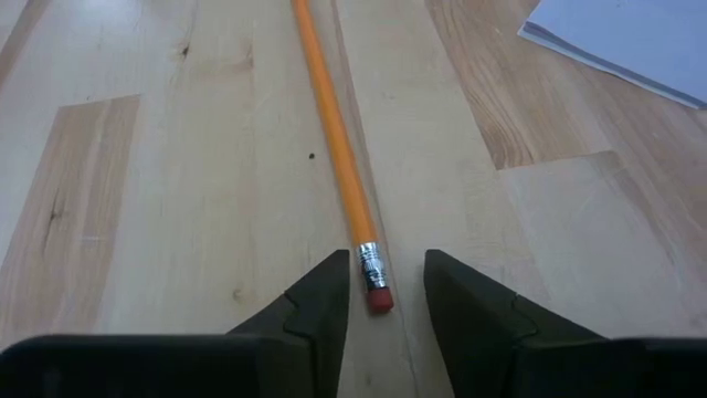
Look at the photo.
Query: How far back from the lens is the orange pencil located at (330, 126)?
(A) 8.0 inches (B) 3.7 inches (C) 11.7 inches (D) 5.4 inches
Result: D
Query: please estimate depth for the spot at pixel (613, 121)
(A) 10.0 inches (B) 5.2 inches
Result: B
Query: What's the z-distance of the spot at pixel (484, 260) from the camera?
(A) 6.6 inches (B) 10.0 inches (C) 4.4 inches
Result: C
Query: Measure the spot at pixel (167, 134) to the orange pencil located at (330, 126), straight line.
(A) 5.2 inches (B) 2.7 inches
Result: B
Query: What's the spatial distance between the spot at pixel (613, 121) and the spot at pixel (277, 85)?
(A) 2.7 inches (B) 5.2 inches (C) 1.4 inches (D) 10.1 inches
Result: B
